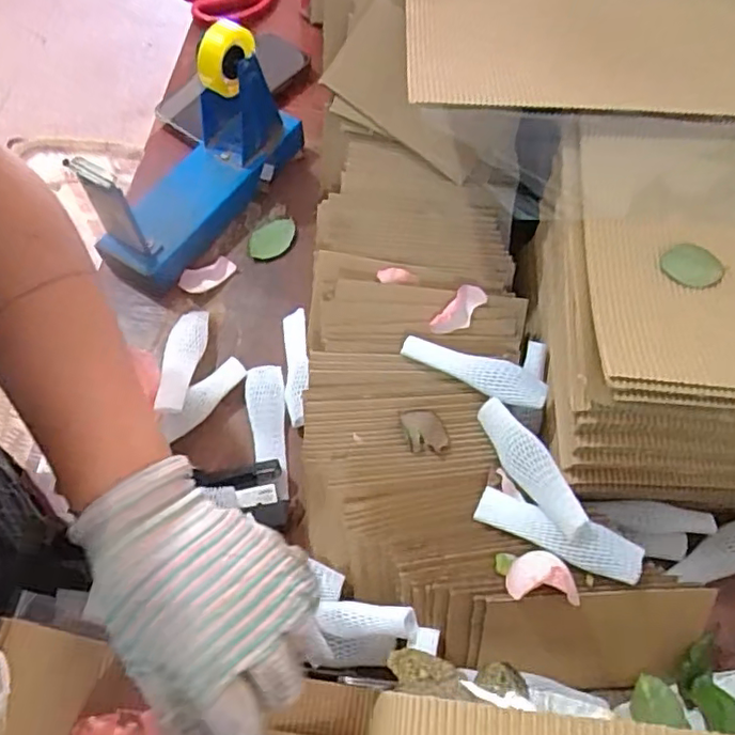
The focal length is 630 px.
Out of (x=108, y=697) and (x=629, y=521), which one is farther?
(x=629, y=521)

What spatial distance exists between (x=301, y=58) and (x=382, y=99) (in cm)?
19.6

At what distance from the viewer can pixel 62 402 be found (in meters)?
0.30

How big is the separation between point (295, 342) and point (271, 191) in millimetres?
155

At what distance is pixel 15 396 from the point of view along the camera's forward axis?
0.30m

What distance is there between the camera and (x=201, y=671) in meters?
0.26

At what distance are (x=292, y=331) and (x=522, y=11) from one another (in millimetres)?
335

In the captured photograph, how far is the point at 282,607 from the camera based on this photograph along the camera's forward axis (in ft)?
0.93

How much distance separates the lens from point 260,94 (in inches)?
20.53

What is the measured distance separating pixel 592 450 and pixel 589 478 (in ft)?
0.08

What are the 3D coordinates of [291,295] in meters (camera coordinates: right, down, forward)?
(-0.065, -0.061, 0.536)

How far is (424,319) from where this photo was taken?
1.468ft

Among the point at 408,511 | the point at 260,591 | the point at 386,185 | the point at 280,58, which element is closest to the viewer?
the point at 260,591

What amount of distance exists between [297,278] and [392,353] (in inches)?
5.63

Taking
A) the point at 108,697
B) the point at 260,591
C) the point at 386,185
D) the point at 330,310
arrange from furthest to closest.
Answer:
the point at 386,185 → the point at 330,310 → the point at 108,697 → the point at 260,591

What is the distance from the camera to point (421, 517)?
1.275ft

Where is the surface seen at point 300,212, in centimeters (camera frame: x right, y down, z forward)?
(-6.0, -13.9, 56.1)

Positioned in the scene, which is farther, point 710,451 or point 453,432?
point 453,432

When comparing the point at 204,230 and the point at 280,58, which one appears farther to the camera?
the point at 280,58

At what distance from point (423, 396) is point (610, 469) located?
0.418ft

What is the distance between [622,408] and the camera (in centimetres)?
33.0

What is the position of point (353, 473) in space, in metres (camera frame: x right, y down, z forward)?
(-0.009, 0.068, 0.404)

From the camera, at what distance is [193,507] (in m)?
0.31
